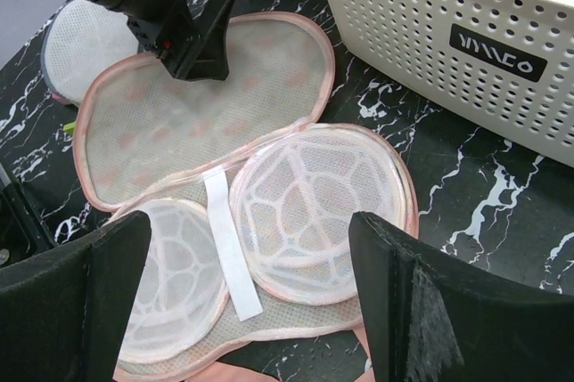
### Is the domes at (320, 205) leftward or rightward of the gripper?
right

